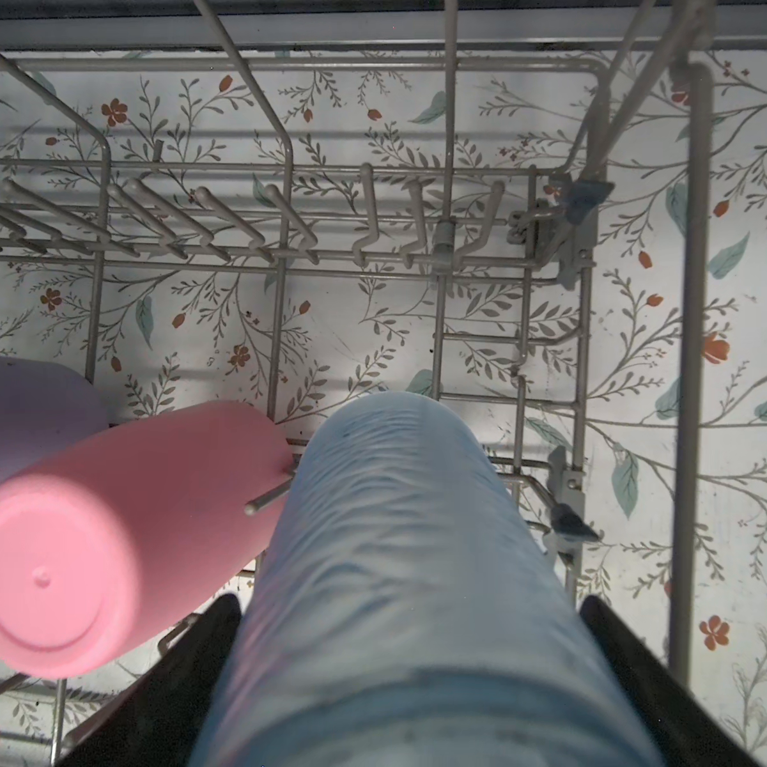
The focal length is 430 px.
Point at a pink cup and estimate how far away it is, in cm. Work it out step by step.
Pixel: (86, 551)
Edge pixels: (79, 441), (177, 620)
Apparent size = sqrt((177 - 79)**2 + (620 - 441)**2) = 204 px
Real size ~ 6.4 cm
Depth = focal length * real size / apparent size = 430 * 6.4 / 204 = 13.5 cm
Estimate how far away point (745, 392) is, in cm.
24.7
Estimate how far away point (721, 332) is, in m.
0.250
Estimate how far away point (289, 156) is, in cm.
27.9
